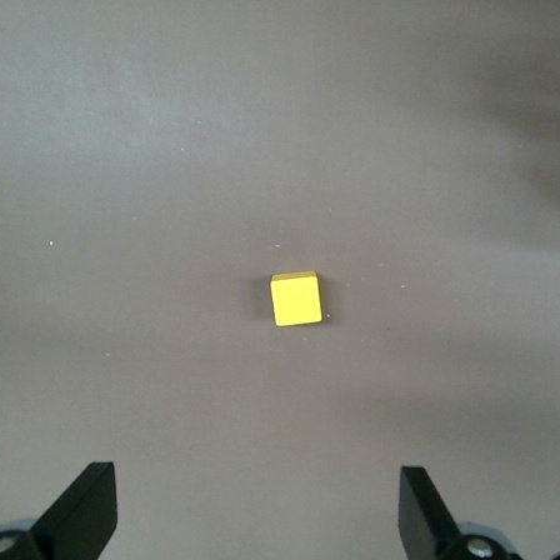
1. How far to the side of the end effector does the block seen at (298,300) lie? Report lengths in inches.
0.7 inches to the right, more or less.
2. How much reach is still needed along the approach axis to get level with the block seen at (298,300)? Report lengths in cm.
I'd say 35.5 centimeters.
